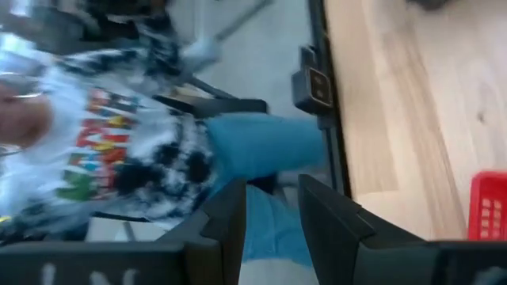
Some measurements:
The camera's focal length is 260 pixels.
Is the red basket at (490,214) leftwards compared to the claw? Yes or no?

no

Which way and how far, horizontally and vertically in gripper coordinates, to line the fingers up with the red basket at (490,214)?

right 154 millimeters and down 52 millimeters

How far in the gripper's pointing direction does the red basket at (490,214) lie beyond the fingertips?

~52 millimeters

